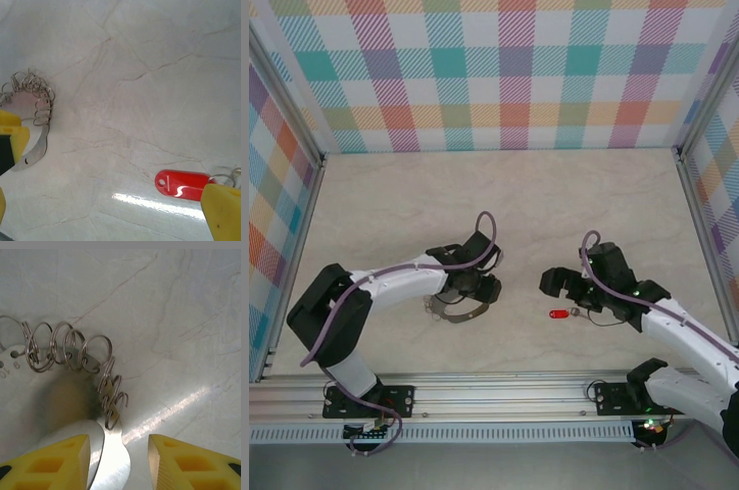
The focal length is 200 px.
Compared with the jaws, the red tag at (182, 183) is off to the right.
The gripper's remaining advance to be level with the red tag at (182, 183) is 0.056 m.
